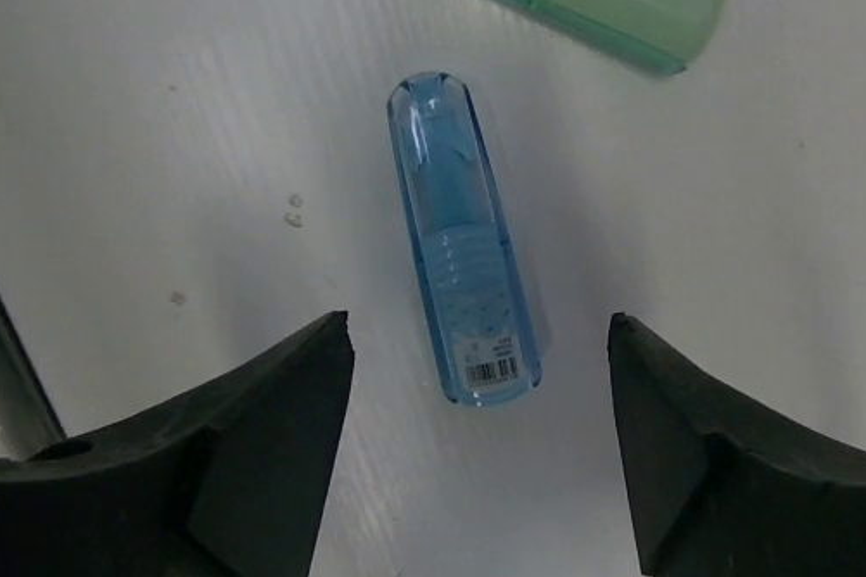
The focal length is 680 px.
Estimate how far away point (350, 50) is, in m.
0.163
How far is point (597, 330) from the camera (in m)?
0.183
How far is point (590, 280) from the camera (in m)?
0.180
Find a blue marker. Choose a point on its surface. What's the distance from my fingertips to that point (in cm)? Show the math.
Where the fingertips would meet: pixel (477, 329), depth ≈ 14.9 cm
Blue marker: pixel (465, 258), depth ≈ 16.5 cm
Ahead = object depth - fingertip depth = 16.5 - 14.9 = 1.6 cm
Right of the fingertips ≈ -0.3 cm
Down from the fingertips ≈ -1.5 cm
Straight-line distance = √(ahead² + right² + down²) = √(1.6² + (-0.3)² + (-1.5)²) = 2.2 cm
